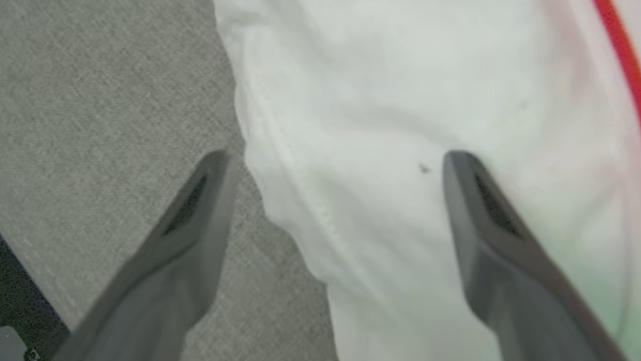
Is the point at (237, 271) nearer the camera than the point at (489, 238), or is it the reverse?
point at (489, 238)

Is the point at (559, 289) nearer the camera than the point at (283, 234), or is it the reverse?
point at (559, 289)

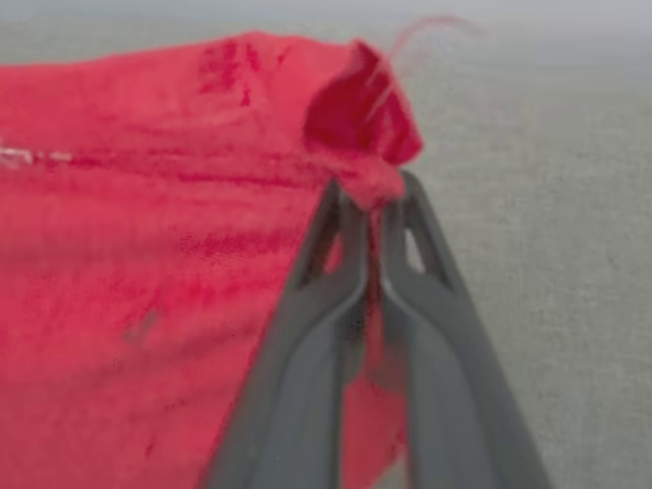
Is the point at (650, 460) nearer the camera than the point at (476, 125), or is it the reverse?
point at (650, 460)

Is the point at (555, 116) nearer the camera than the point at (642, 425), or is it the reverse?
point at (642, 425)

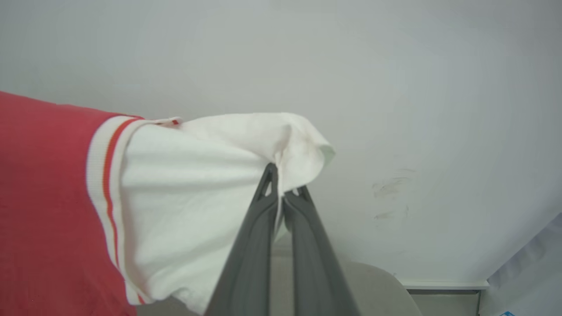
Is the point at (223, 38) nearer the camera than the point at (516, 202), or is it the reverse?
point at (223, 38)

